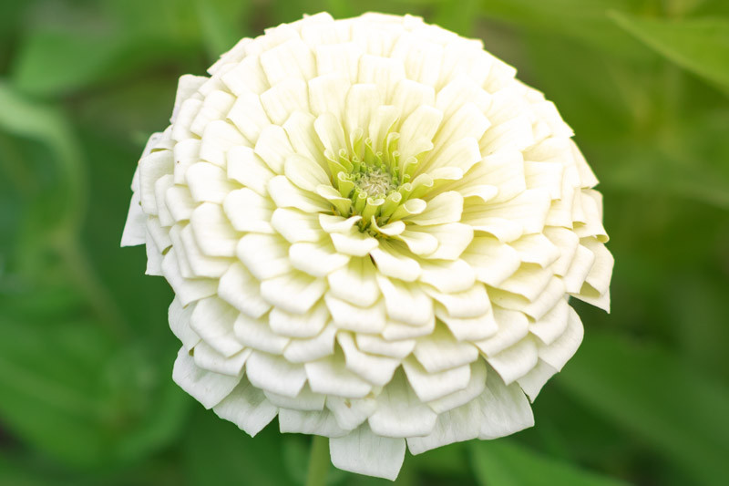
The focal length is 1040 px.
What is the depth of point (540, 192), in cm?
19.5
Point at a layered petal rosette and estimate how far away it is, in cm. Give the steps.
Pixel: (370, 236)
Edge pixels: (155, 134), (581, 335)
Apparent size = sqrt((581 - 155)^2 + (335 - 134)^2) = 471 px
True size ≈ 8.8 cm
Depth = focal length * true size / apparent size = 1040 * 8.8 / 471 = 19.4 cm
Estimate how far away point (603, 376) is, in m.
0.299
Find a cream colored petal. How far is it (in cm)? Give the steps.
Pixel: (368, 453)
Edge pixels: (329, 447), (404, 459)
Apparent size = sqrt((404 - 329)^2 + (459 - 447)^2) = 76 px
True size ≈ 1.4 cm
Depth = focal length * true size / apparent size = 1040 * 1.4 / 76 = 19.2 cm
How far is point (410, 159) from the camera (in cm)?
21.2
